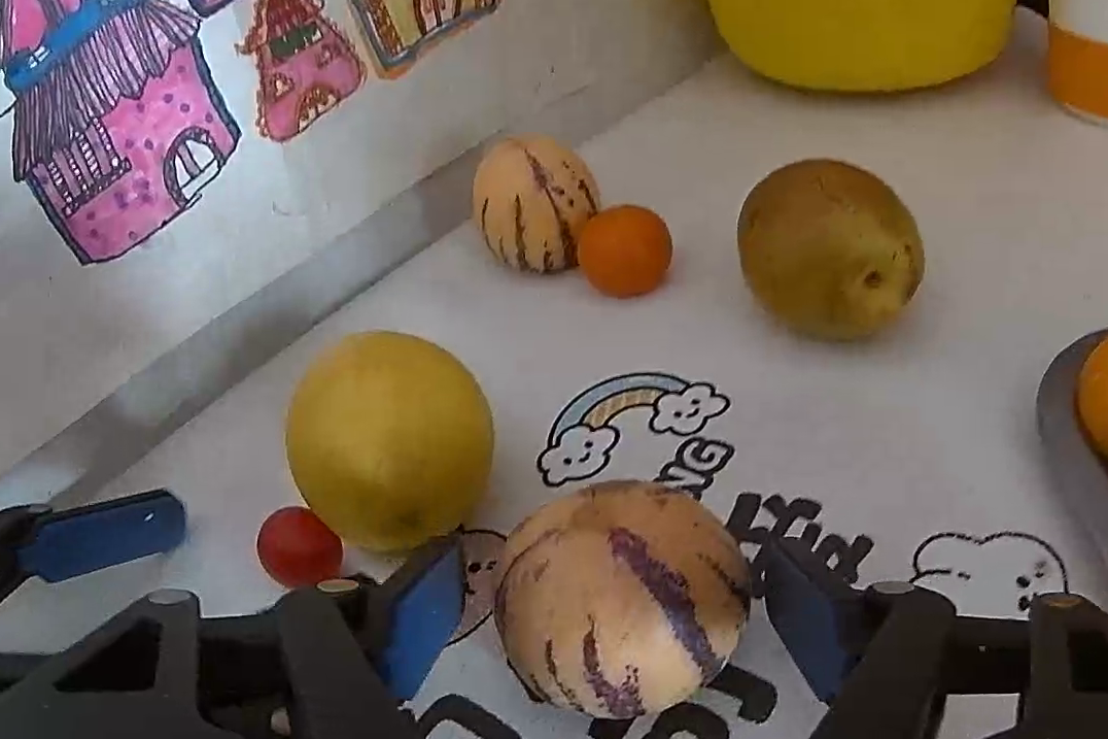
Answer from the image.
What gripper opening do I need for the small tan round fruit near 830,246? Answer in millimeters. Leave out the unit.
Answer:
56
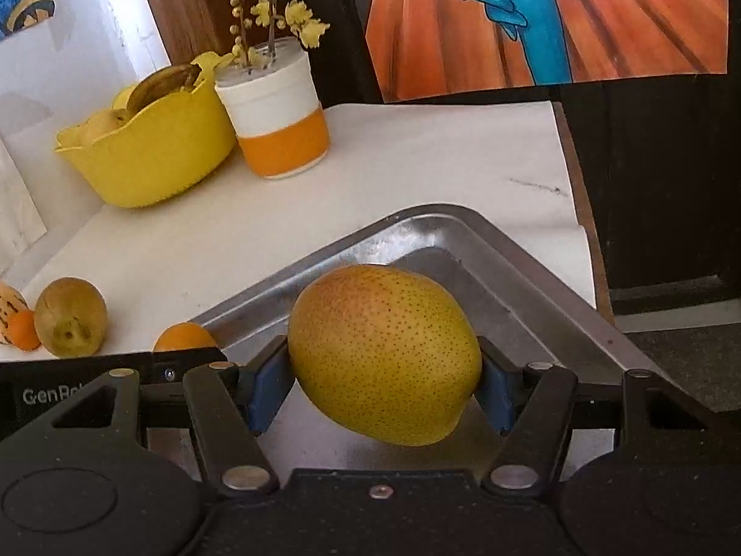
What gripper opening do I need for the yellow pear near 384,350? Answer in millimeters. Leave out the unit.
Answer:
53
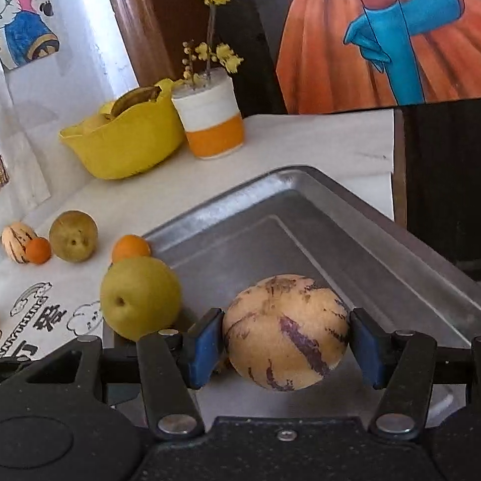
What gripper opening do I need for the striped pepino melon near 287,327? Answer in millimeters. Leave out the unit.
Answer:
43
